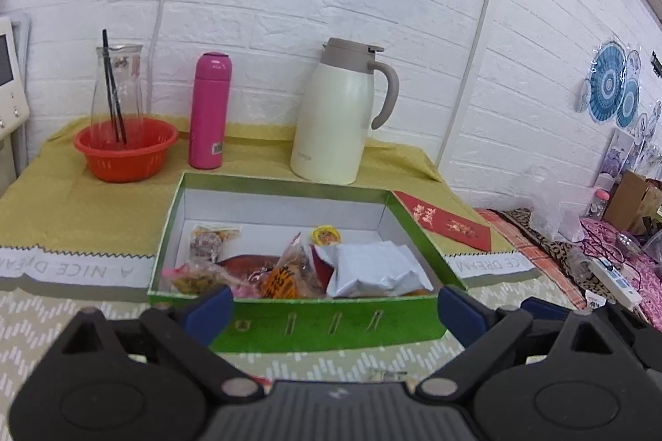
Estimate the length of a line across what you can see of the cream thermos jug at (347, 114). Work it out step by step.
Physical size ≈ 14.2 cm
Opposite edges: (303, 97), (379, 127)
Size in the image = √((379 - 303)² + (127 - 97)²) = 82 px
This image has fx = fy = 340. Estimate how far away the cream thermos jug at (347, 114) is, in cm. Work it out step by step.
Depth = focal length · physical size / size in the image = 340 · 14.2 / 82 = 58.9 cm
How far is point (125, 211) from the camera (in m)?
0.387
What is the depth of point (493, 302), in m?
0.398
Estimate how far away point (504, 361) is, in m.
0.071
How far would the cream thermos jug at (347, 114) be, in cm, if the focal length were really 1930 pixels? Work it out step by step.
Depth = focal length · physical size / size in the image = 1930 · 14.2 / 82 = 334.2 cm
